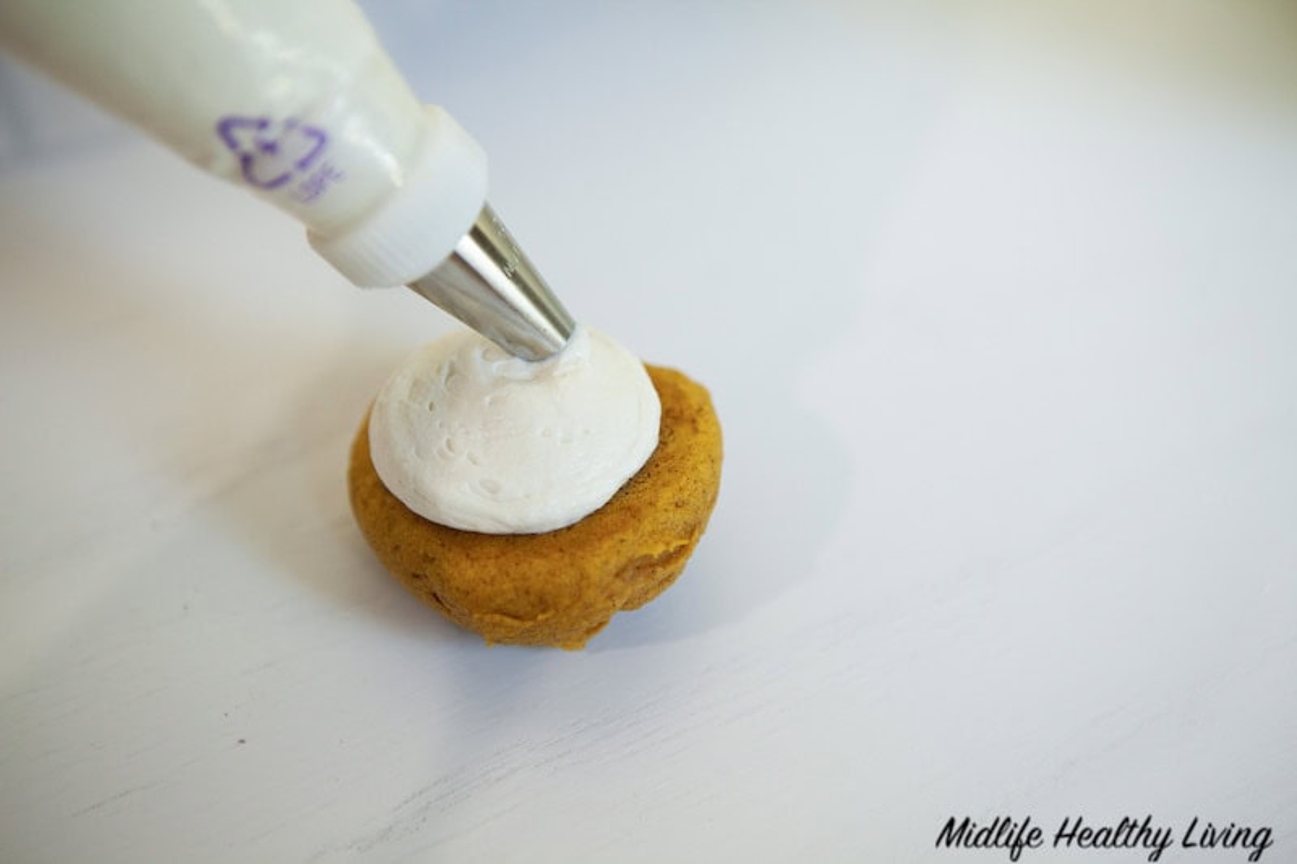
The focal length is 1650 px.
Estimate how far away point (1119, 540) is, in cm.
30.7
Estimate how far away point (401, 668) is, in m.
0.285
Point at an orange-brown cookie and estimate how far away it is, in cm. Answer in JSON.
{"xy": [561, 558], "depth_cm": 27.1}
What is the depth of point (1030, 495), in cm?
31.6
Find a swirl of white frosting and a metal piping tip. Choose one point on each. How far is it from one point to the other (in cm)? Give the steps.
Swirl of white frosting: at (513, 432), depth ~ 27.4 cm
Metal piping tip: at (498, 292), depth ~ 25.6 cm
Gap in the image plane ~ 2.2 cm
Depth gap = 27.4 - 25.6 = 1.8 cm
Distance = sqrt(gap in the image plane**2 + depth gap**2) = sqrt(2.2**2 + 1.8**2) = 2.8 cm
